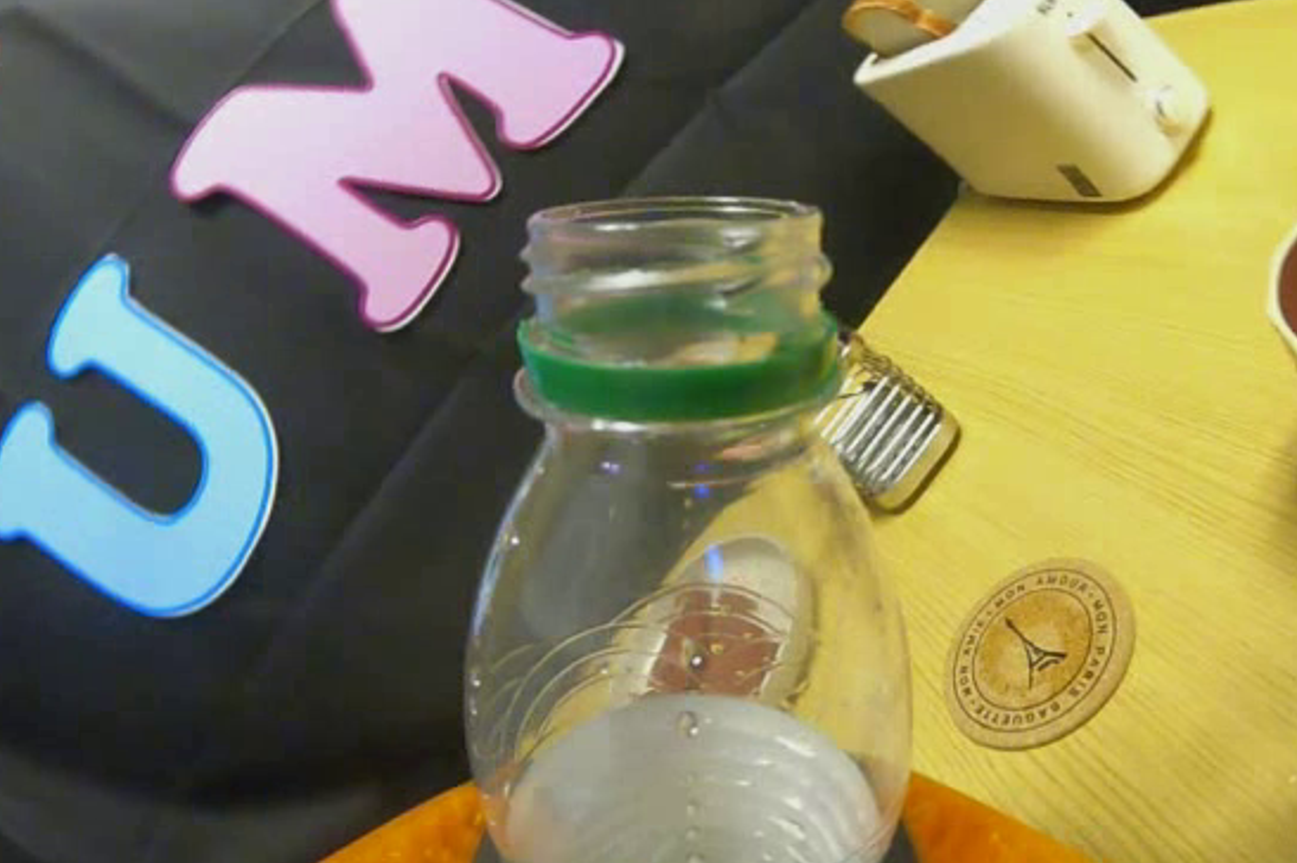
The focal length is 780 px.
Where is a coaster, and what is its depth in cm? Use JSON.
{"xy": [1049, 636], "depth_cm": 29.8}
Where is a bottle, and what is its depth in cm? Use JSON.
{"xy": [691, 631], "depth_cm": 7.6}
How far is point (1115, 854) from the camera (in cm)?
20.7
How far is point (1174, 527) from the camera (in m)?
0.283
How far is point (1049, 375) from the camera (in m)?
0.421
